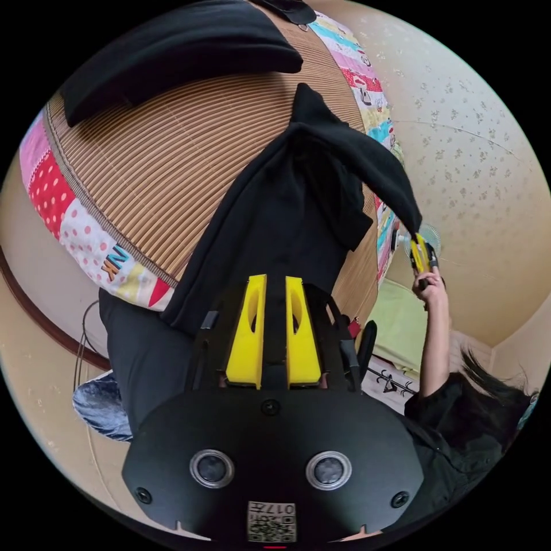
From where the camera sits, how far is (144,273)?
180 mm

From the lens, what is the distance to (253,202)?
0.26 metres

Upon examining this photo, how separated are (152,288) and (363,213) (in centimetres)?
64.5

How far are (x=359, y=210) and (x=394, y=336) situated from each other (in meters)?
2.25

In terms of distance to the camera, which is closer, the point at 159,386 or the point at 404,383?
the point at 159,386

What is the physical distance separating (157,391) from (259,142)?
47.3 cm

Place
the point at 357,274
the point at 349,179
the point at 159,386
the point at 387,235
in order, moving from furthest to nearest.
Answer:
1. the point at 387,235
2. the point at 357,274
3. the point at 349,179
4. the point at 159,386

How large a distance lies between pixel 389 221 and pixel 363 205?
2.660ft

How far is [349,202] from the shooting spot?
0.46 meters

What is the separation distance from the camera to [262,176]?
9.65 inches

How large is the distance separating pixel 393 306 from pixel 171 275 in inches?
106.09

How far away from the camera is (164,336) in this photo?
22.4 cm

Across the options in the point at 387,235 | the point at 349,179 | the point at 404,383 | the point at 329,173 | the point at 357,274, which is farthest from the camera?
the point at 404,383

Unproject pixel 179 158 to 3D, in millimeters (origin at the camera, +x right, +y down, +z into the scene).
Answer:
(-139, -174, 161)

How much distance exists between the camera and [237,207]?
24.3cm

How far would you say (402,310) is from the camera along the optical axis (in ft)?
6.55

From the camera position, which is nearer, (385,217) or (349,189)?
(349,189)

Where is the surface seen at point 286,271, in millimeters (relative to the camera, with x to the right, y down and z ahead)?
(18, -26, 389)

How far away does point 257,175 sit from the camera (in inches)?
9.36

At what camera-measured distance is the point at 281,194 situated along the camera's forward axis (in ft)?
0.98

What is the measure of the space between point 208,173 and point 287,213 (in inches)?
7.17

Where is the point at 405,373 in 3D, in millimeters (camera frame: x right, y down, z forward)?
(2037, 1472, 1855)
